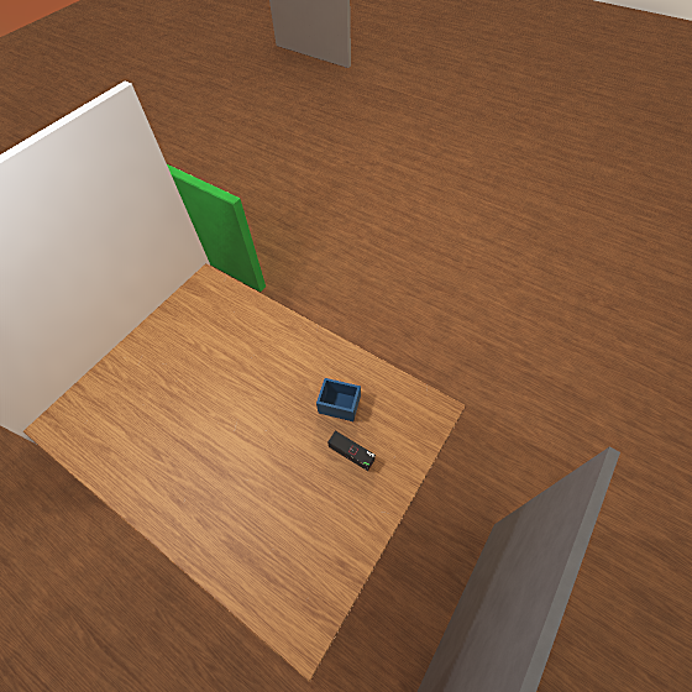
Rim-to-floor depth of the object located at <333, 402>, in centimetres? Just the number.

5.1

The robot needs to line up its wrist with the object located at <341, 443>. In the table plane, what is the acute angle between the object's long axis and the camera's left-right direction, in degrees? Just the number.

32

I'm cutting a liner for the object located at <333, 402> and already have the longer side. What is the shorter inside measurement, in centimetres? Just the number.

5.4

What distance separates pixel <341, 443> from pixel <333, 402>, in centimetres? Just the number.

11.5

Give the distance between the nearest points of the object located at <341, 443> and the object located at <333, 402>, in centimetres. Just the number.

4.2

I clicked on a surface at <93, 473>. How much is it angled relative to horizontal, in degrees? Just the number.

0

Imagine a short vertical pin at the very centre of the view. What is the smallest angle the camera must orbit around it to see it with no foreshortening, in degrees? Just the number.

58

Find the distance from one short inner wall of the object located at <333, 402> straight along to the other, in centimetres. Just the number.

7.3

